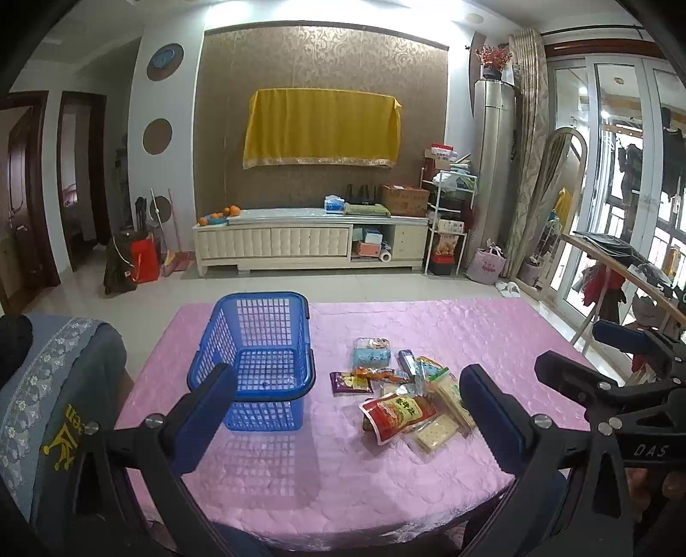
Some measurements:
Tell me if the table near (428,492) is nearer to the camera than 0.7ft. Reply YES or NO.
NO
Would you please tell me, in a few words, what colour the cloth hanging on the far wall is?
Golden yellow
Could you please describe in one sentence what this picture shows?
A living room is seen from behind a pair of dark grippers, with a plastic basket and a pile of packaged items on a covered table in front of a long low cabinet.
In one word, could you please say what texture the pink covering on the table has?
Quilted
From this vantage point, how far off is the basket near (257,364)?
around 1.6ft
